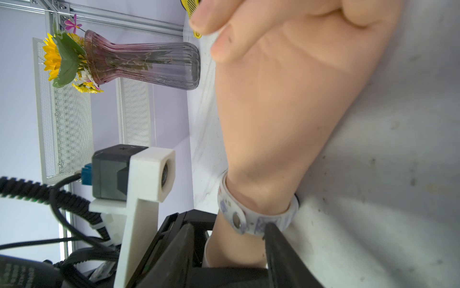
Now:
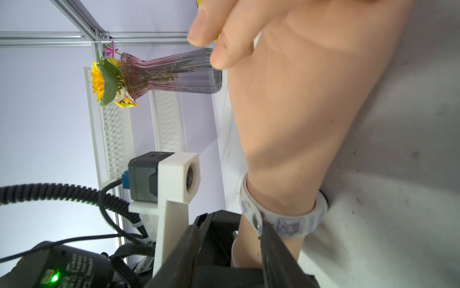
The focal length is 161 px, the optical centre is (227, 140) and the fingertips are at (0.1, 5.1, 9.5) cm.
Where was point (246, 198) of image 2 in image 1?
[226, 197]
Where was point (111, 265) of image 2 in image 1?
[61, 274]
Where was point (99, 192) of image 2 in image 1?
[51, 188]
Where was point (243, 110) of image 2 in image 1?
[230, 109]
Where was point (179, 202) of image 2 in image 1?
[151, 201]
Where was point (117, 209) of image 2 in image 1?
[73, 208]
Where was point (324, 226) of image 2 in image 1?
[292, 223]
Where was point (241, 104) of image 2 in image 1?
[228, 103]
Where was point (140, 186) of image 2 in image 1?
[106, 182]
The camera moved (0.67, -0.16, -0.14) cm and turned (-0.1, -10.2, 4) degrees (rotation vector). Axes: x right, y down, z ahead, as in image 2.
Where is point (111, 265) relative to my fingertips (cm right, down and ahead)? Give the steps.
Same point in image 1: (61, 274)
Lens distortion: small
Without the rotation = (61, 274) rotated by (0.1, 10.2, -4) degrees = (119, 264)
Parallax in x = 119 - 111 = 8 px, too small to triangulate
Depth by eye: about 13.7 cm
Right of the camera: about -9.8 cm
Down from the camera: about 9.9 cm
From the fingertips = (right, down, depth) - fingertips = (-9.8, 9.9, 13.7) - (0.1, 5.1, 9.5) = (-9.9, 4.8, 4.2) cm
Between the fingers? no
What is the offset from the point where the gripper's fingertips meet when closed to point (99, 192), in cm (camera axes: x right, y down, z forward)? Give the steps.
Same point in image 1: (51, 188)
Lens distortion: small
Without the rotation = (51, 188) rotated by (0.1, 10.2, -4) degrees = (107, 190)
Parallax in x = 107 - 99 = 8 px, too small to triangulate
Depth by eye: about 12.7 cm
Right of the camera: about -10.1 cm
Down from the camera: about 3.8 cm
From the fingertips = (right, down, depth) - fingertips = (-10.1, 3.8, 12.7) - (0.1, 5.1, 9.5) = (-10.2, -1.3, 3.2) cm
Between the fingers? no
